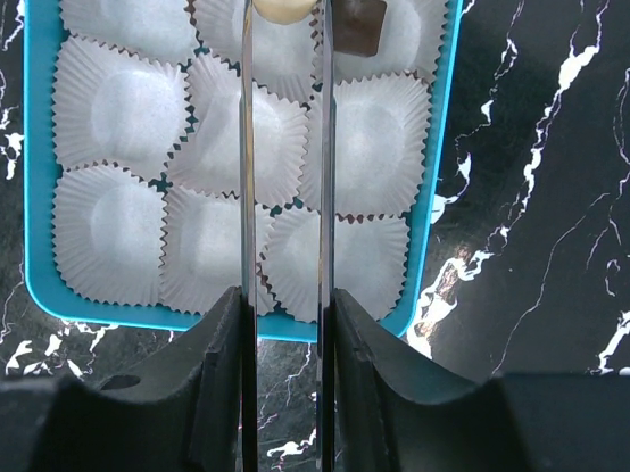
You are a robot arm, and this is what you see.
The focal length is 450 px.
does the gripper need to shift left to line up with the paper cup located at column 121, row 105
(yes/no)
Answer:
yes
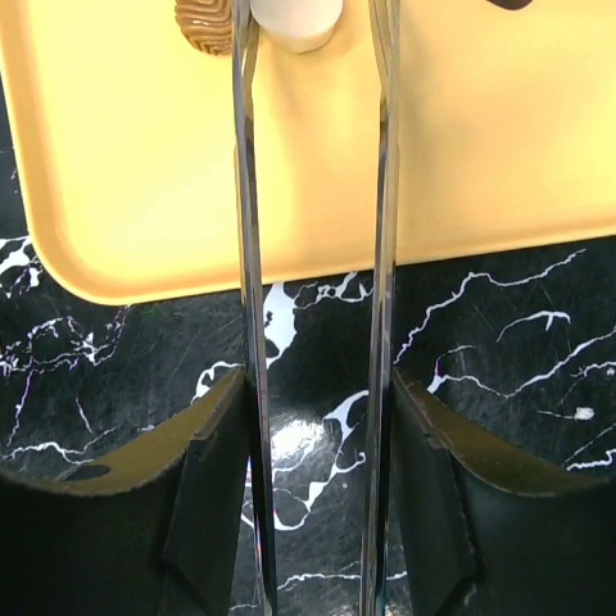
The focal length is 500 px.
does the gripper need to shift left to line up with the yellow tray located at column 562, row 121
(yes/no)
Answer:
no
